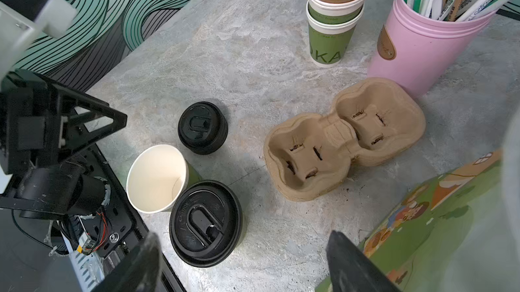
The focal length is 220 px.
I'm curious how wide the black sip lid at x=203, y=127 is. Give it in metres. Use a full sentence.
To fit around the black sip lid at x=203, y=127, the fingers should spread 0.087 metres.
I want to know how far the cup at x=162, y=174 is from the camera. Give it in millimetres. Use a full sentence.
From the viewpoint of this photo, the cup at x=162, y=174 is 360 millimetres away.
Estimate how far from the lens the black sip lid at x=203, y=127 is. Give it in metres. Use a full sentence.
From the lens, the black sip lid at x=203, y=127 is about 0.394 metres away.
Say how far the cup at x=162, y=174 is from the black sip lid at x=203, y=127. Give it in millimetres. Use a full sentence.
The black sip lid at x=203, y=127 lies at a distance from the cup at x=162, y=174 of about 99 millimetres.
